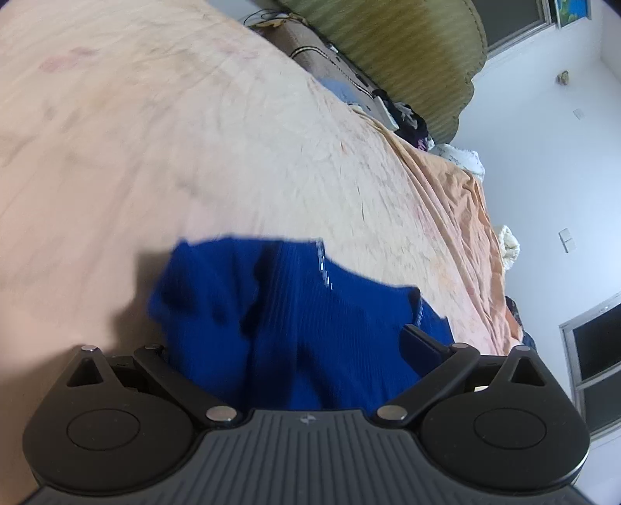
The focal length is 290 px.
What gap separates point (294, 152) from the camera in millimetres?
289

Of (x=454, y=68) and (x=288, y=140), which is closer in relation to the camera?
(x=288, y=140)

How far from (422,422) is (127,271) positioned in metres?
0.133

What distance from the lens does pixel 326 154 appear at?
347mm

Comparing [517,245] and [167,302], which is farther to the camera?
[517,245]

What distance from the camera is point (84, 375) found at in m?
0.070

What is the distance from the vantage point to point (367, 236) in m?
0.334

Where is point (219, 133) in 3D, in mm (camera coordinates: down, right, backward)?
(-101, -72, -211)

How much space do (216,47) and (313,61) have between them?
616mm

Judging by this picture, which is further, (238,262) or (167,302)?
(238,262)

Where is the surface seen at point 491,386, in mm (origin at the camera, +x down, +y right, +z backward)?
(36, 52, -65)

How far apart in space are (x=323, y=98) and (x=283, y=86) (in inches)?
5.04

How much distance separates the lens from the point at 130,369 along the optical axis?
8.1 cm

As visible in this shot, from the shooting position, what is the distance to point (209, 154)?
0.633 ft

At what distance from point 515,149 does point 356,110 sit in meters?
2.001

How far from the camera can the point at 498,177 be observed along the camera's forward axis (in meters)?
1.889

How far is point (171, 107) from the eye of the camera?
0.180m
